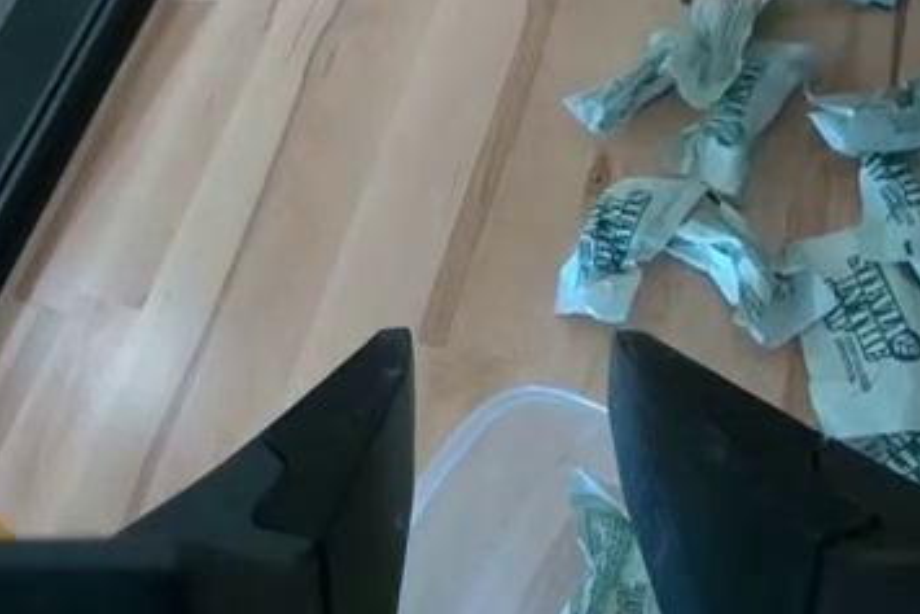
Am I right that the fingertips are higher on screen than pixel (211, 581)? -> yes
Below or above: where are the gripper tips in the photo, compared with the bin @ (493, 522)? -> above
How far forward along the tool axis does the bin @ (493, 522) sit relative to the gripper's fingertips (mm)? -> 101 mm
